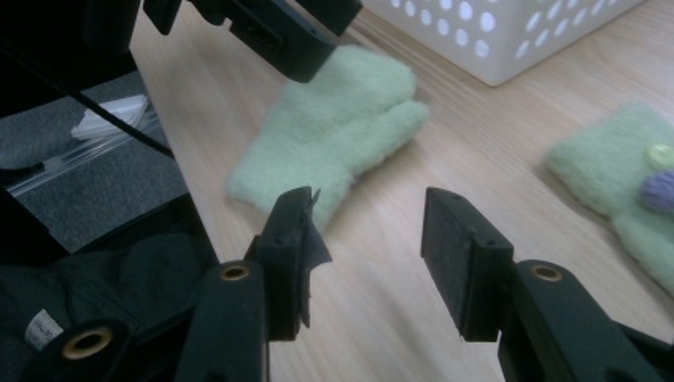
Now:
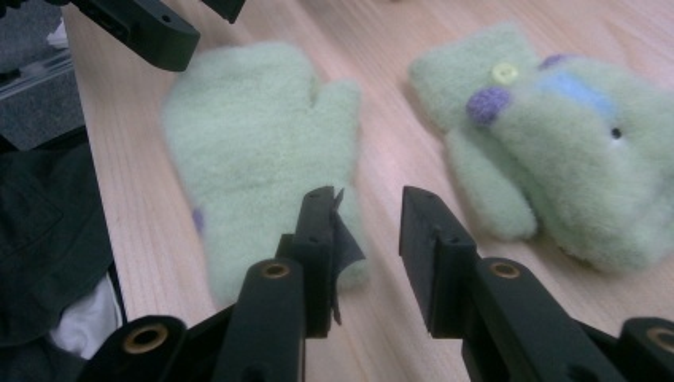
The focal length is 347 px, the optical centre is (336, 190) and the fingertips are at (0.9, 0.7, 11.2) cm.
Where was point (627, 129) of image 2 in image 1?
out of view
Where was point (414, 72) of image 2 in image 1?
[556, 158]
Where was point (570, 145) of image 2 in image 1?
out of view
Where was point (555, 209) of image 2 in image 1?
out of view
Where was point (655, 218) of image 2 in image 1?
out of view
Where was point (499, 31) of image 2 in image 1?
[638, 112]
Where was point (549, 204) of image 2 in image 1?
out of view
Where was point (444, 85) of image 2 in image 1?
[599, 170]
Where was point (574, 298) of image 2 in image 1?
out of view
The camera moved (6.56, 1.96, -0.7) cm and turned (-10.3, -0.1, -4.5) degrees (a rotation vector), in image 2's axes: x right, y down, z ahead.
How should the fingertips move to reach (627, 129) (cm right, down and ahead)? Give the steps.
In image 1: out of view, so can't triangulate
Estimated depth ~ 12.1 cm
Right of the camera ~ 10.3 cm
Down from the camera ~ -2.2 cm
Offset = (right, down, depth) - fingertips = (10.3, -2.2, 12.1) - (0.9, 0.7, 11.2) = (9.4, -2.9, 0.9) cm
Between the fingers? no
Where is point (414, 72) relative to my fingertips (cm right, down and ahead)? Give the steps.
In image 1: (556, 158)
Lens distortion: small
Without the rotation = (556, 158) rotated by (10.3, 0.1, 4.5) degrees = (568, 112)
Disparity in x = 568 - 414 = 154 px
Pixels from centre = 568 - 336 = 232 px
Depth = (focal length * move right - pixels from centre * move ahead) / disparity = (347 * 6.56 - 232 * (-0.7)) / 154 = (2276.32 - (-162.4)) / 154 = 2438.72 / 154 = 15.8 cm
Right of the camera = (x - centre x) * depth / focal length = (414 - 336) * 15.8 / 347 = 3.6 cm
Down from the camera = (y - centre y) * depth / focal length = (72 - 190) * 15.8 / 347 = -5.4 cm
Offset = (right, down, depth) - fingertips = (3.6, -5.4, 15.8) - (0.9, 0.7, 11.2) = (2.7, -6.1, 4.6) cm
Between the fingers? no
